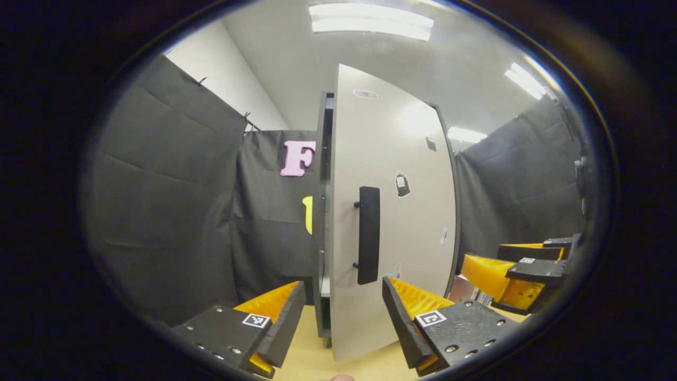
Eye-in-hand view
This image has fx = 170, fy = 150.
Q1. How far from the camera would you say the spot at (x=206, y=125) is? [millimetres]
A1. 736

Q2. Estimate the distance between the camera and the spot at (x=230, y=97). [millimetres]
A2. 1153

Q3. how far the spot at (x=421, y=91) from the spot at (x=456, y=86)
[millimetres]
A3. 555

